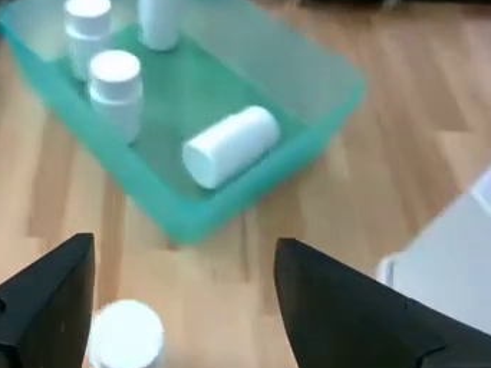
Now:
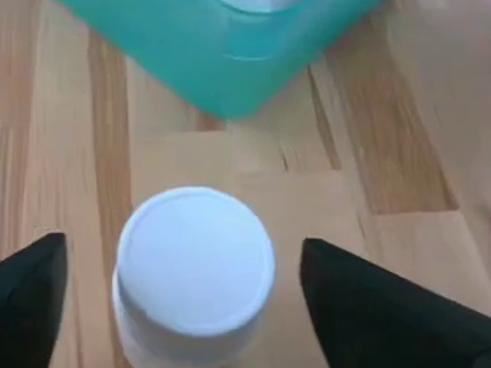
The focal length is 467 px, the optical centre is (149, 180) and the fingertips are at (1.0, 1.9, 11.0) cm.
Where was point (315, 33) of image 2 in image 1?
[245, 195]
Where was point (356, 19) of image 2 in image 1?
[281, 181]
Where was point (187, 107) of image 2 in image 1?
[161, 233]
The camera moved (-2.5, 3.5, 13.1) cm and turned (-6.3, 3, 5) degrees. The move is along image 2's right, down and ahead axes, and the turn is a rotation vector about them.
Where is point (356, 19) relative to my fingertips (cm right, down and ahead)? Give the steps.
Match in image 1: (281, 181)
Lens distortion: small
Without the rotation = (281, 181) rotated by (6.3, -3, -5) degrees = (253, 119)
Parallax in x = 253 - 356 = -103 px
Pixels from centre = 253 - 149 = 104 px
Depth = (focal length × move right - pixels from centre × move ahead) / parallax = (467 × (-2.5) - 104 × 13.1) / (-103) = (-1167.5 - 1362.4) / (-103) = -2529.9 / (-103) = 24.6 cm
Right of the camera ≈ 11.0 cm
Down from the camera ≈ -8.6 cm
From the fingertips = (right, down, depth) - fingertips = (11.0, -8.6, 24.6) - (1.0, 1.9, 11.0) = (10.0, -10.5, 13.6) cm
If I closed now, would that point be between the fingertips? no
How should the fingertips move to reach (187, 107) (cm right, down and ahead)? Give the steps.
Match in image 1: (161, 233)
Lens distortion: small
Without the rotation = (161, 233) rotated by (6.3, -3, -5) degrees = (139, 181)
Parallax in y = 181 - 107 = 74 px
Pixels from centre = 181 - 180 = 1 px
Depth = (focal length × move down - pixels from centre × move ahead) / parallax = (467 × 3.5 - 1 × 13.1) / 74 = (1634.5 - 13.1) / 74 = 1621.4 / 74 = 21.9 cm
Right of the camera = (x - centre x) × depth / focal length = (187 - 149) × 21.9 / 467 = 1.8 cm
Down from the camera = (y - centre y) × depth / focal length = (107 - 180) × 21.9 / 467 = -3.4 cm
From the fingertips = (right, down, depth) - fingertips = (1.8, -3.4, 21.9) - (1.0, 1.9, 11.0) = (0.8, -5.3, 10.9) cm
If I closed now, would that point be between the fingertips? no
